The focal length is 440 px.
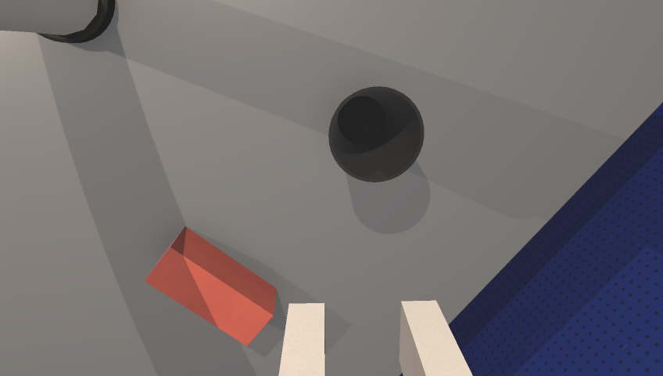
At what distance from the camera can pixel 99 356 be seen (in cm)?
54.4

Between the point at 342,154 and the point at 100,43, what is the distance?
0.27m

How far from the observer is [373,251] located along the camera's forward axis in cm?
52.7

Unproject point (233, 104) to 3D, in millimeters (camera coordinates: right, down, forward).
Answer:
(-105, -89, 468)

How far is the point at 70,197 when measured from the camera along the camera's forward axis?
0.49 metres

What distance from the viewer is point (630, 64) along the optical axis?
483 mm

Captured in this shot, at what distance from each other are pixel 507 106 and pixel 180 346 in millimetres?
486

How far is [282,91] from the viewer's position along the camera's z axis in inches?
18.41

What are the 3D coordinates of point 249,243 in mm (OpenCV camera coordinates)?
(-97, 65, 514)

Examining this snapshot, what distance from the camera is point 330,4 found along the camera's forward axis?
0.45 meters

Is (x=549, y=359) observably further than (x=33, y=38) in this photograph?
Yes

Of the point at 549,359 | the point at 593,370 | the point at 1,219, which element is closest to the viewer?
the point at 1,219

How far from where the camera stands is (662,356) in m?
0.58

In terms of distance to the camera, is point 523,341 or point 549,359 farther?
point 523,341

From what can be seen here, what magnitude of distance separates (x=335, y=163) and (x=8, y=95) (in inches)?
13.72

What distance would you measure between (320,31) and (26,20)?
0.25 m

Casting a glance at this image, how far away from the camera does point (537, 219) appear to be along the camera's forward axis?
0.53m
